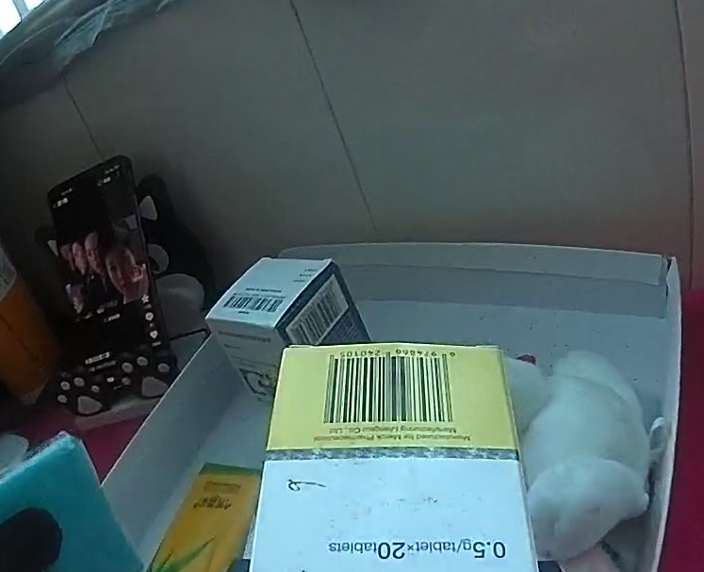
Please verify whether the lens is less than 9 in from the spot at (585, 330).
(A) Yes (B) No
B
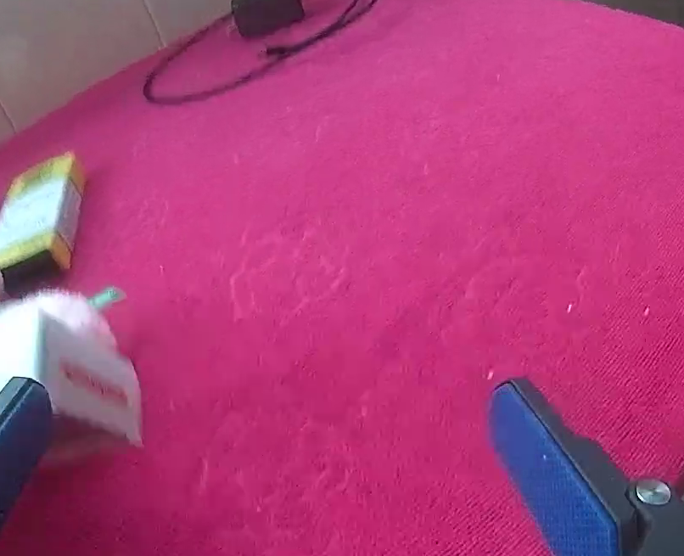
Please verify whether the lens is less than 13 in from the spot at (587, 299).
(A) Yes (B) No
A
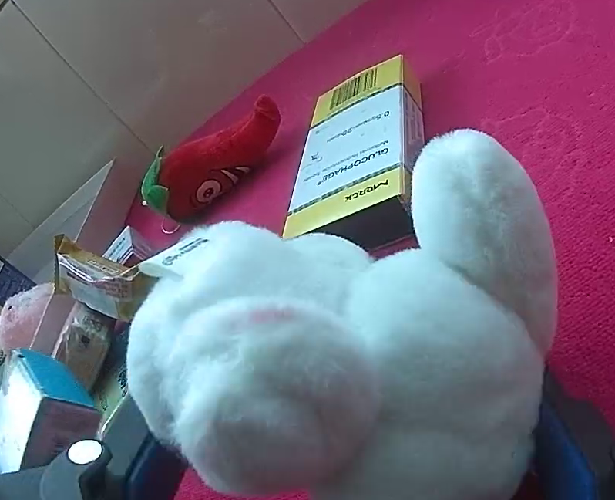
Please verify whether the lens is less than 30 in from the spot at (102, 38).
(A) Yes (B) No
A
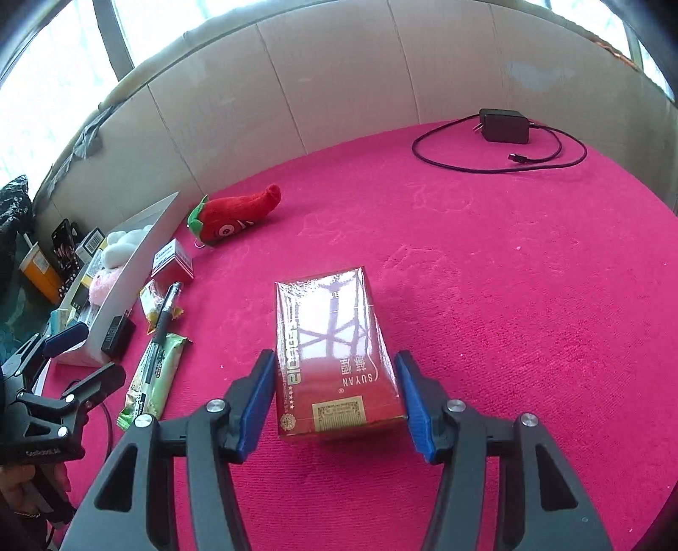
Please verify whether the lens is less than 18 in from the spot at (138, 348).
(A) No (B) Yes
B
